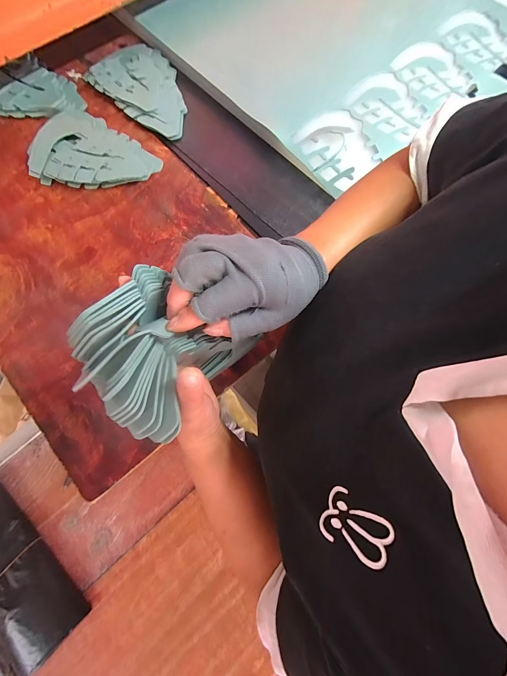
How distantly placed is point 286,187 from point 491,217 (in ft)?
1.261

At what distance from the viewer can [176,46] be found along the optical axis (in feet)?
1.953

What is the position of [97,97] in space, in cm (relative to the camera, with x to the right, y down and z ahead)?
(-28.9, -44.5, 55.0)

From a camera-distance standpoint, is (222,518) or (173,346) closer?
(173,346)

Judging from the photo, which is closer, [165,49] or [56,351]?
[56,351]

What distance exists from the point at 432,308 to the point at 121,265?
0.432 meters

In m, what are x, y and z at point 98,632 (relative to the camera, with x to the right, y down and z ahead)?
(-0.258, 0.490, 0.493)

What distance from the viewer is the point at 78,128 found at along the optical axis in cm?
50.2

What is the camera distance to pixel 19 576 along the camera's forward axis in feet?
1.638

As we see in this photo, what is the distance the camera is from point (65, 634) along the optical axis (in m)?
0.467

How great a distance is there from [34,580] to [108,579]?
11.8 cm

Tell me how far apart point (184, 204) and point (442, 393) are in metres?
0.478

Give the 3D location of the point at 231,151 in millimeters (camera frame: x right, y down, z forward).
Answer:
(-39, -329, 523)

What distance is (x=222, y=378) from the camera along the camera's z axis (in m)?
0.416

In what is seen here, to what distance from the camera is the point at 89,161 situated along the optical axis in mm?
488

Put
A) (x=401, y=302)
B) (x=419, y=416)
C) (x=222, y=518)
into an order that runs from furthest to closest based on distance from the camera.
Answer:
(x=222, y=518) > (x=401, y=302) > (x=419, y=416)

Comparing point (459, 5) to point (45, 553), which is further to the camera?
point (459, 5)

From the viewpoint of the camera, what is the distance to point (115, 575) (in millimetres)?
522

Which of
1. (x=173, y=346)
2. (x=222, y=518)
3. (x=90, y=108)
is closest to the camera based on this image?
(x=173, y=346)

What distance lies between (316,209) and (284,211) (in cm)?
5.3

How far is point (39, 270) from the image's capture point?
18.19 inches

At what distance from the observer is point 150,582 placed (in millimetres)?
513

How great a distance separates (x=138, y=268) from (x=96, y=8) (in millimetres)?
594
